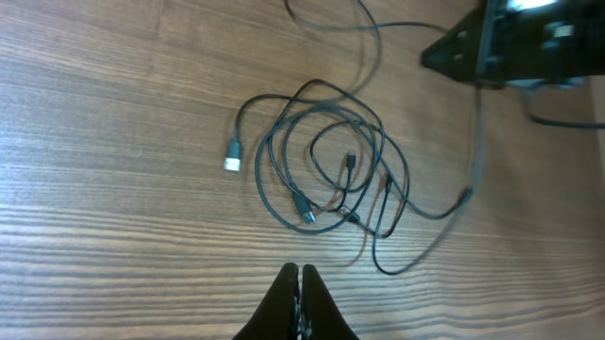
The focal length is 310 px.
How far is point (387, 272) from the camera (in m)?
0.390
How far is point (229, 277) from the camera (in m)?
0.303
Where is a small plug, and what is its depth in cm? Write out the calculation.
Position in the image: (233, 152)
Edge pixels: (231, 170), (237, 141)
Size in the image = √((237 − 231)² + (170 − 141)²) = 30 px
True size ≈ 3.1 cm
Depth = focal length × true size ÷ size in the image = 310 × 3.1 ÷ 30 = 32.0 cm
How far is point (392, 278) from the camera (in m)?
0.393
